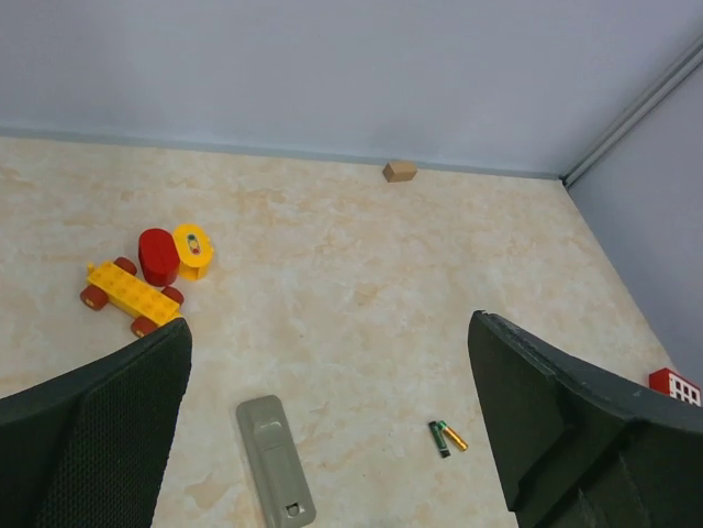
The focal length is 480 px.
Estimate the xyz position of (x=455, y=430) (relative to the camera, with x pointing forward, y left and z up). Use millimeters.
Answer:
(590, -128, -206)

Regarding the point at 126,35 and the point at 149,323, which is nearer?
the point at 149,323

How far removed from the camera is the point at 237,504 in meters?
0.455

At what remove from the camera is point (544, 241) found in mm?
875

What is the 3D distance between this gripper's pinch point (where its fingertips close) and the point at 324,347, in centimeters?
44.7

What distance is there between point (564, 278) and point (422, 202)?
282mm

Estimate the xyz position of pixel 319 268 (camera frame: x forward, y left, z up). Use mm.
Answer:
(651, 45, -7)

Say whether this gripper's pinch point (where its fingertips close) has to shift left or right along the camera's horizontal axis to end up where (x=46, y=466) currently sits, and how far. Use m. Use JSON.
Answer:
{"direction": "left", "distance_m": 0.040}

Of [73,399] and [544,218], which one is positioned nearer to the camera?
[73,399]

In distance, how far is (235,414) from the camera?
502mm

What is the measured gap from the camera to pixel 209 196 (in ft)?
2.132

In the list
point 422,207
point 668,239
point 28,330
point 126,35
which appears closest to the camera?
point 28,330

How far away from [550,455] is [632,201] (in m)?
0.986

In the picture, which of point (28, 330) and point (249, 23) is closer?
point (28, 330)

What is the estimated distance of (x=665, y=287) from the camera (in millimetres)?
875

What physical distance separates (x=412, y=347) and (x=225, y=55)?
1.482 ft

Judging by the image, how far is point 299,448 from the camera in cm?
50.8

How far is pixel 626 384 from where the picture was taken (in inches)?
3.83

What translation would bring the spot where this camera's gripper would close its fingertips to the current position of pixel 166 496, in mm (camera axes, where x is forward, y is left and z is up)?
(287, 169, -198)

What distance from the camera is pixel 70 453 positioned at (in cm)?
7.4

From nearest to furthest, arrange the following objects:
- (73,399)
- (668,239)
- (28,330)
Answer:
(73,399) → (28,330) → (668,239)

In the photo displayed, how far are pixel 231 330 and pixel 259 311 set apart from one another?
44mm

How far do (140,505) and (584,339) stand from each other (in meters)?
0.788

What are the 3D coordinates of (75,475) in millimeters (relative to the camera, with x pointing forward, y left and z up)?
(76, 45, -35)

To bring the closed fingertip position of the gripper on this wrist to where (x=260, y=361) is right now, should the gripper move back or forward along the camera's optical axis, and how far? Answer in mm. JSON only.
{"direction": "forward", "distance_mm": 397}

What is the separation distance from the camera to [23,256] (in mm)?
509

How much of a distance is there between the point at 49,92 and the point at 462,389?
0.652 m
